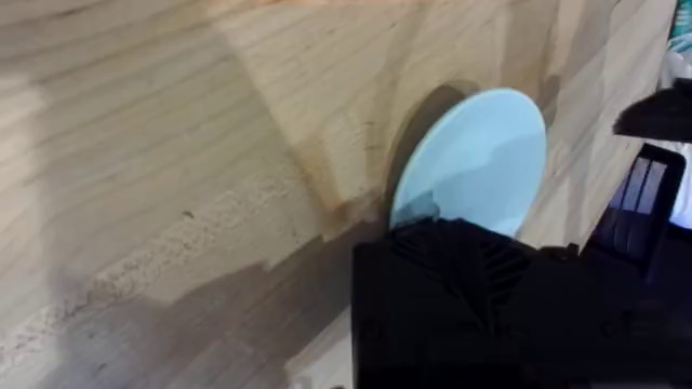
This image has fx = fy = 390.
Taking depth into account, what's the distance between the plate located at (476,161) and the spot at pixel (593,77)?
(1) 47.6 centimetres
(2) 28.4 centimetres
(2) 28.4 centimetres
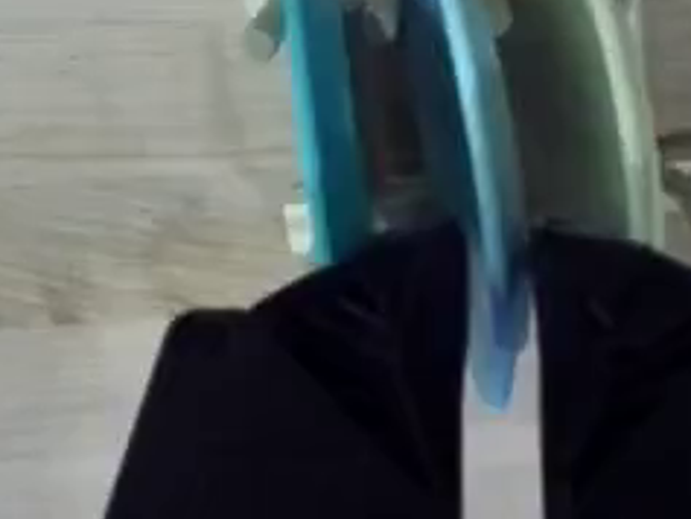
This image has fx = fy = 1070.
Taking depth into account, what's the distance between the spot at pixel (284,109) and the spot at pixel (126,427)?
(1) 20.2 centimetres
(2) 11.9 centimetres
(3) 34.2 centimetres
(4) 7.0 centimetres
(2) 11.9 centimetres
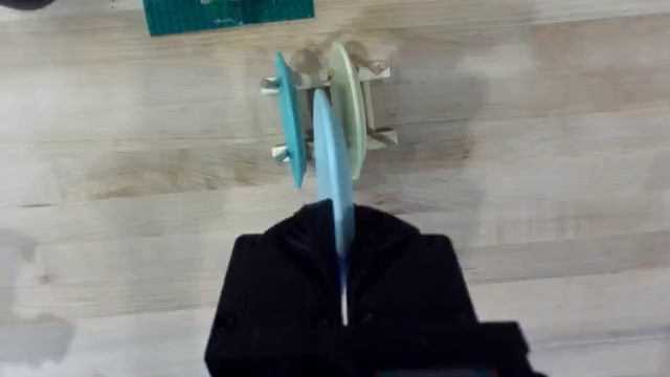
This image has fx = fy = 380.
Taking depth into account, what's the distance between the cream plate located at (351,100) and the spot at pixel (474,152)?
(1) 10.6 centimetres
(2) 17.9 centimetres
(2) 17.9 centimetres
